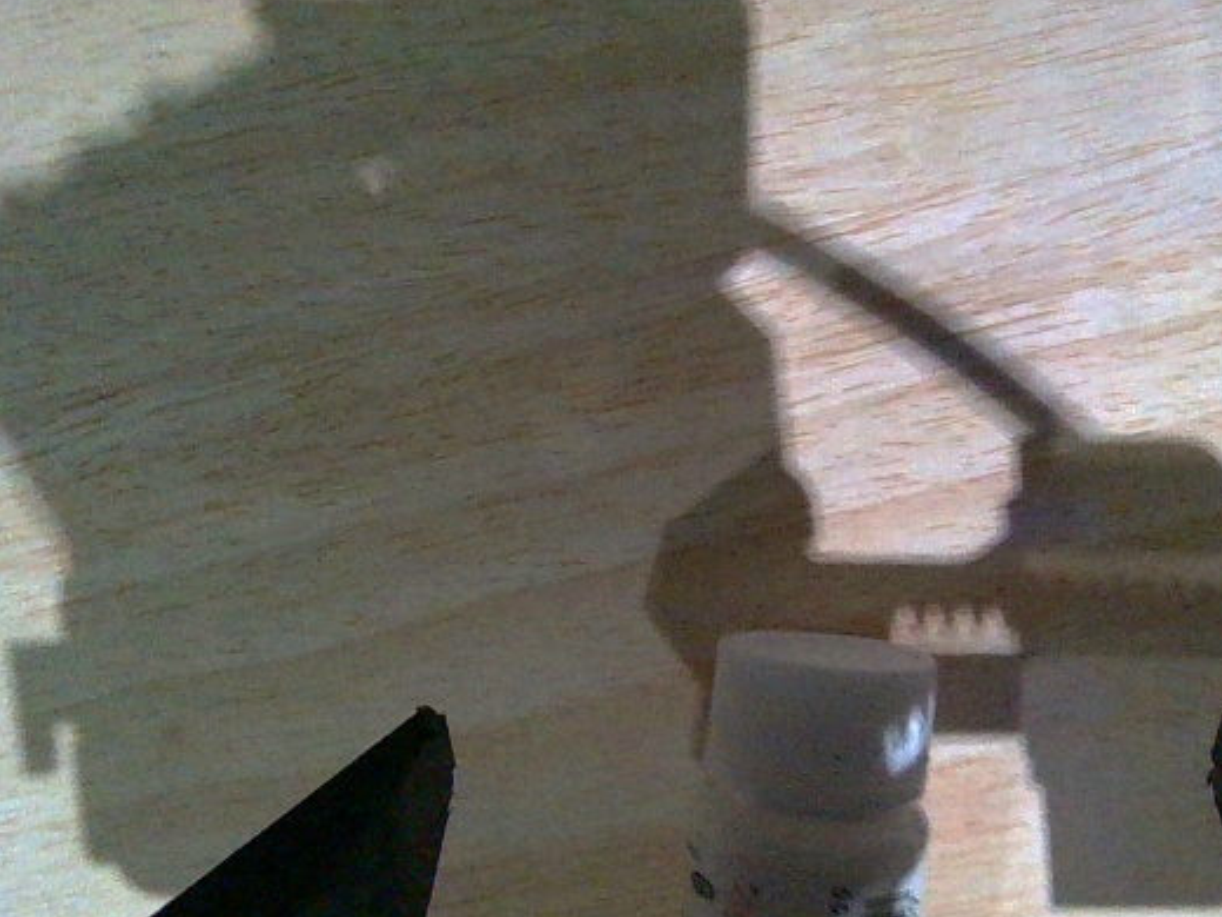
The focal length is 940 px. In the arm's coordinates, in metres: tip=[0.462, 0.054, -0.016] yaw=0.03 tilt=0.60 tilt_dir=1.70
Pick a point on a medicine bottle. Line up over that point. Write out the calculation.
Medicine bottle: pixel (807, 894)
Going straight down, the gripper lands at: (823, 747)
Error right in the image ≈ -0.001 m
Error up in the image ≈ -0.015 m
Image right, in the arm's axes = (cos(yaw), sin(yaw)) = (cos(0.03), sin(0.03)) = (1.000, 0.030)
Image up, in the arm's axes = (-sin(yaw), cos(yaw)) = (-0.030, 1.000)
Move = error right × image right + error up × image up = -0.001 × (1.000, 0.030) + (-0.015) × (-0.030, 1.000) = (-0.001, -0.015) m
New position = tip + move = (0.462, 0.054) + (-0.001, -0.015) = (0.461, 0.039) m
Distance to move = √((-0.001)² + (-0.015)²) = 0.015 m
Lined up before the move (within 0.02 m)? 0.015 < 0.02, so yes
